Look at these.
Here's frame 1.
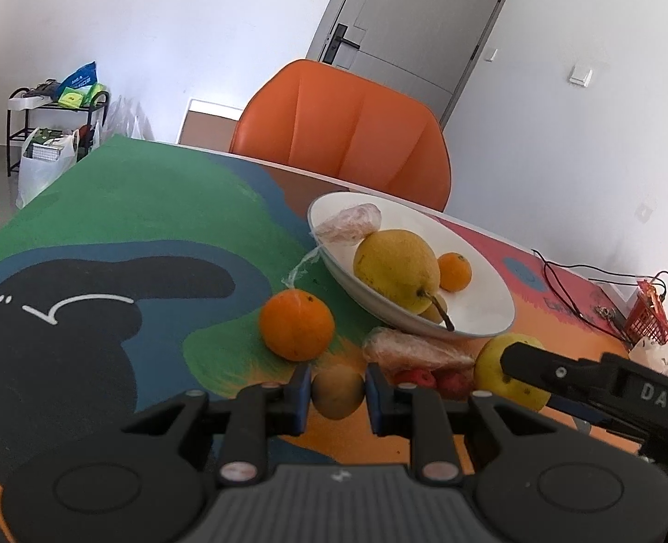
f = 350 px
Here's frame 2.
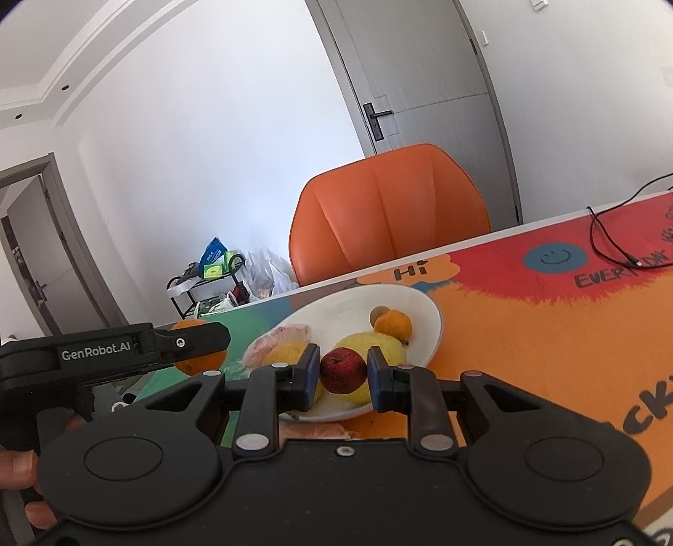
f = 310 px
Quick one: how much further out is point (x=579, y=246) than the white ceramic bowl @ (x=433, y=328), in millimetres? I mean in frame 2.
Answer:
78 millimetres
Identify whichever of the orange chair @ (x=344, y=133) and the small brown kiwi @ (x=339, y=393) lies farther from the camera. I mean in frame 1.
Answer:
The orange chair
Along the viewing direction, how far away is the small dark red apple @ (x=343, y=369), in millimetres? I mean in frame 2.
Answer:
117 millimetres
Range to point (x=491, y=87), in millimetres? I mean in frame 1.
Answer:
1454 millimetres
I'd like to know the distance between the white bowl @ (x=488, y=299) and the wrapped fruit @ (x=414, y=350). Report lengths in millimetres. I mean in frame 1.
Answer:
142 millimetres
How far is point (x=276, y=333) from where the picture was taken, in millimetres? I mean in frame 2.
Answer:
305 millimetres
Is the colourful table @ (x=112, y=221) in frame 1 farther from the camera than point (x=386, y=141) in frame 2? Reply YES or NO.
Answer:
NO
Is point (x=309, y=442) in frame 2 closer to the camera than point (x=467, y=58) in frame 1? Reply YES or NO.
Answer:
YES
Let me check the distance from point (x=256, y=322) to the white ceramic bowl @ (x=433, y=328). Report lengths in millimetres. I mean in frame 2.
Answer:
317 millimetres
